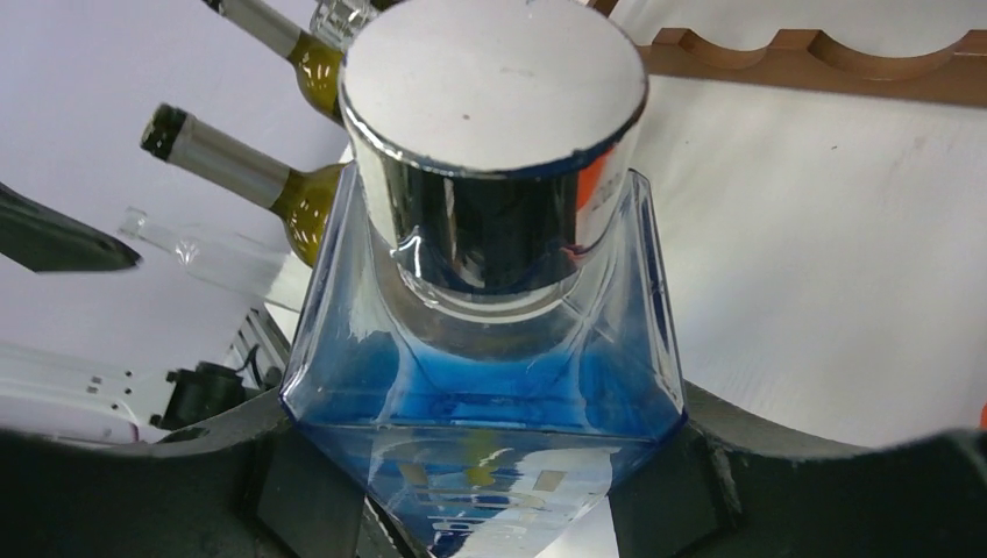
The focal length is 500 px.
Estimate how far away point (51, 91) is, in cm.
67.2
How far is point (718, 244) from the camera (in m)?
0.34
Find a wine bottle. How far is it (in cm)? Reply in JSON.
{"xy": [292, 192], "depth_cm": 29.0}
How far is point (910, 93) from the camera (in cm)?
27.8
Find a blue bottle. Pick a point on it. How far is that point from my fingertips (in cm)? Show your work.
Where the fingertips would meet: at (485, 337), depth ≈ 15.0 cm
Blue bottle: at (481, 388), depth ≈ 7.0 cm
Ahead = object depth - fingertip depth = 7.0 - 15.0 = -8.0 cm
Right of the fingertips ≈ 0.0 cm
Down from the fingertips ≈ -0.2 cm
Straight-line distance = √(ahead² + right² + down²) = √((-8.0)² + 0.0² + (-0.2)²) = 8.0 cm
